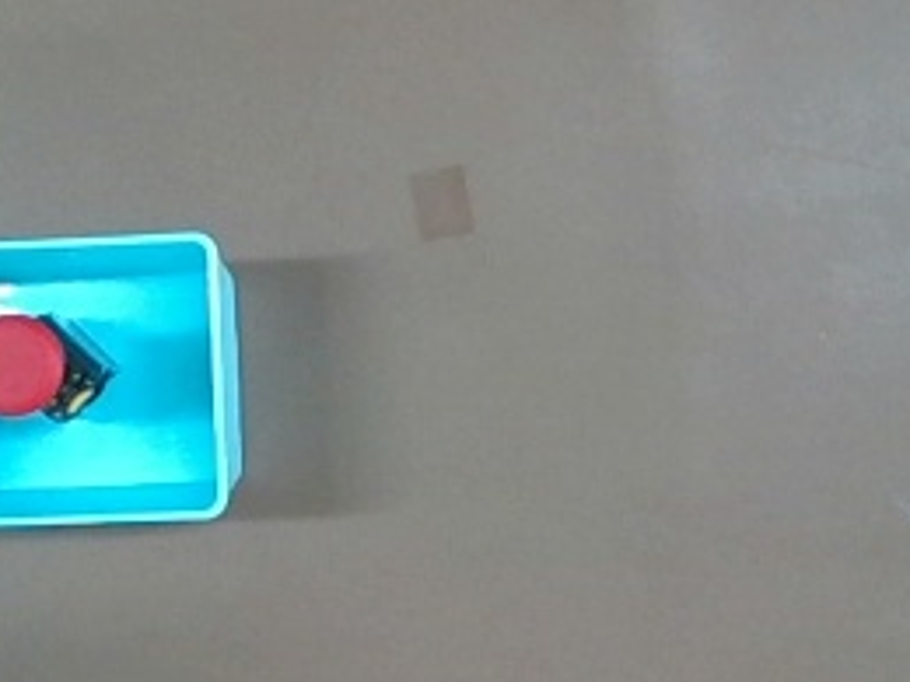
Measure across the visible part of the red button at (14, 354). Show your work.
Real size ≈ 3.6 cm
Edge pixels: (14, 316), (14, 414)
Size in the image = 414 - 316 = 98 px
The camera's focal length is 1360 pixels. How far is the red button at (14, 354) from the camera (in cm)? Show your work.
Distance from the camera = focal length * real size / size in the image = 1360 * 3.6 / 98 = 50.0 cm
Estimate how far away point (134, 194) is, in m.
0.577
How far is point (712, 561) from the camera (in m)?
0.581
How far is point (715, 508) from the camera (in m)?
0.581
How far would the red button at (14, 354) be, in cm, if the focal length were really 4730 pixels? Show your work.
Distance from the camera = focal length * real size / size in the image = 4730 * 3.6 / 98 = 173.8 cm
